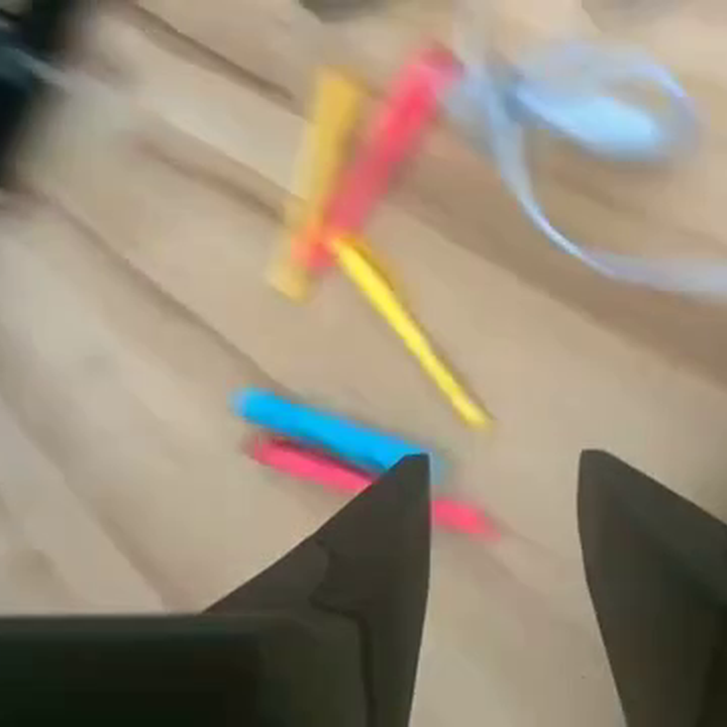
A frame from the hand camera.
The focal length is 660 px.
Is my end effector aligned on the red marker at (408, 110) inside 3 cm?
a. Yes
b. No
b. No
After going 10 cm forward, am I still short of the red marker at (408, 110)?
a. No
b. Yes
b. Yes
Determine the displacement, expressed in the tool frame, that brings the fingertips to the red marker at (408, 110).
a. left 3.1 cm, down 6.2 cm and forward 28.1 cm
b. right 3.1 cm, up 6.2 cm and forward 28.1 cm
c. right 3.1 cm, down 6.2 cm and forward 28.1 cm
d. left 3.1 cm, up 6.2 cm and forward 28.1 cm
d. left 3.1 cm, up 6.2 cm and forward 28.1 cm
